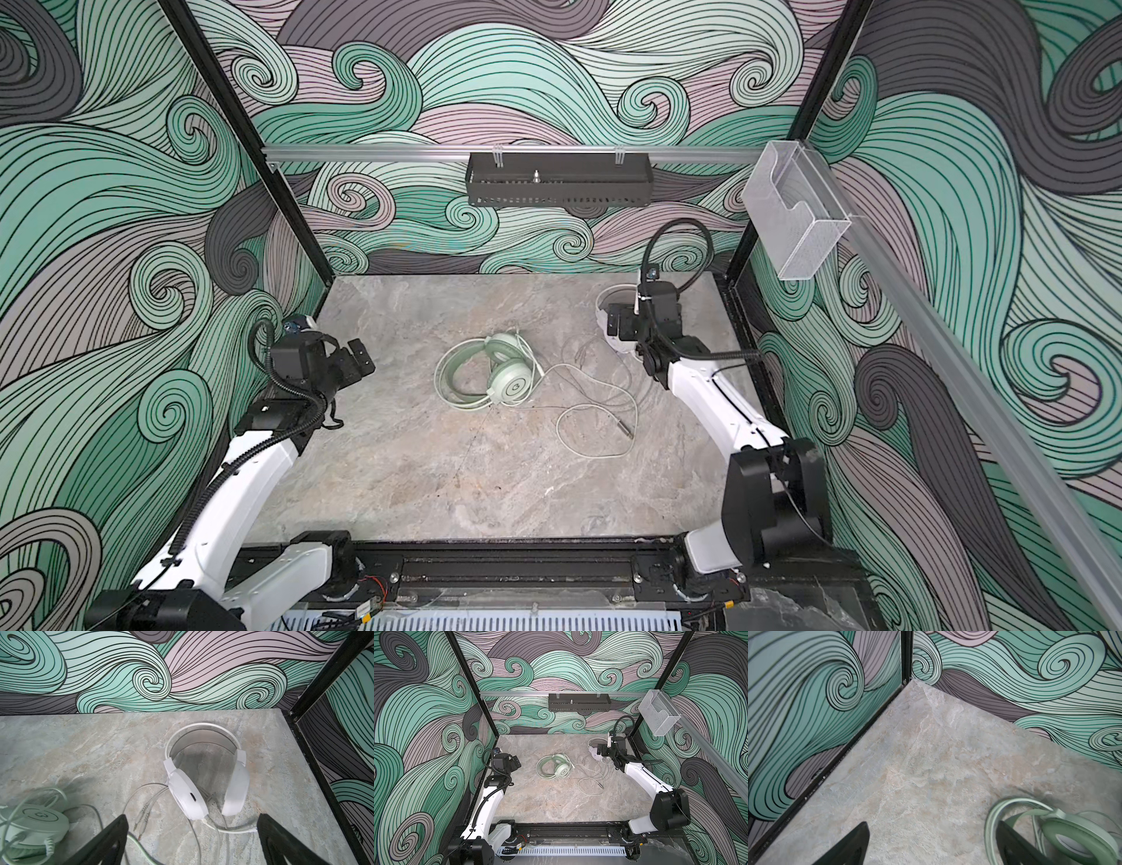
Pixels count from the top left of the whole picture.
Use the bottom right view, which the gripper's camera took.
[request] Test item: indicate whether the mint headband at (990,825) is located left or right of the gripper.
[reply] Right.
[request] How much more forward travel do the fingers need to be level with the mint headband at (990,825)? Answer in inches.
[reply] Roughly 5.2 inches.
